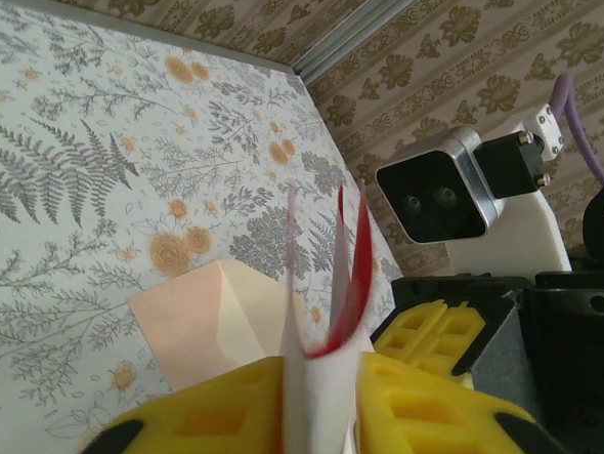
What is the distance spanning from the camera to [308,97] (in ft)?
2.609

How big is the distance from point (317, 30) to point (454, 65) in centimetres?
26.4

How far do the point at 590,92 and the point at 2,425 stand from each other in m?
0.820

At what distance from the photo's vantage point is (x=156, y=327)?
344 mm

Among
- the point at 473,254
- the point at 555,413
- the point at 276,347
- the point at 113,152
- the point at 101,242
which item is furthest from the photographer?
the point at 276,347

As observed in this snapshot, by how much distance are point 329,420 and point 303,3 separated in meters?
0.720

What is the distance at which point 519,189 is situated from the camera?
14.8 centimetres

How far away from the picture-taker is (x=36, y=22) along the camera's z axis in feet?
1.262

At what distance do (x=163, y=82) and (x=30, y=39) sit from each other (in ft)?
0.463

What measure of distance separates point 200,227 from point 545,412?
1.166 ft

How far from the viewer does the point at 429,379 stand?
0.075m

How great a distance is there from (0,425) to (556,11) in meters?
0.844

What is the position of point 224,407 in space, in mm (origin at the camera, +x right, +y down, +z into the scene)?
(-14, 32, 71)

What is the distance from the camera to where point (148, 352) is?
0.329 metres

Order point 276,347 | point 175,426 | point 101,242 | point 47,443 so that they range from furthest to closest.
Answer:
point 276,347 → point 101,242 → point 47,443 → point 175,426

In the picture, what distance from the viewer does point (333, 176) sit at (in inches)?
28.60

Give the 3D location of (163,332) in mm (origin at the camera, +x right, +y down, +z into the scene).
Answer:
(-120, 91, 347)

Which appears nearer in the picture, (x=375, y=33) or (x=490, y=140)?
(x=490, y=140)

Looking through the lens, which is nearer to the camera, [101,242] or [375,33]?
[101,242]

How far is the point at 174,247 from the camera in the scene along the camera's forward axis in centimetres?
39.4

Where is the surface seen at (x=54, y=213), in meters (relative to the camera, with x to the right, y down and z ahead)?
(-0.198, -0.011, 0.320)

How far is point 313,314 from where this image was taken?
0.515 m
